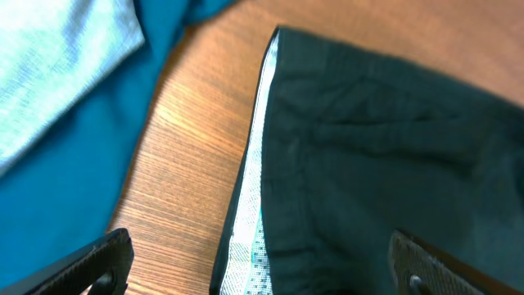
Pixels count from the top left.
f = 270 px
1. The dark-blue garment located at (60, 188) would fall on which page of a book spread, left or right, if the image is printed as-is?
left
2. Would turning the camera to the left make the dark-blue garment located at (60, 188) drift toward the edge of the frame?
no
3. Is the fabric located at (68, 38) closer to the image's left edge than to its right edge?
yes
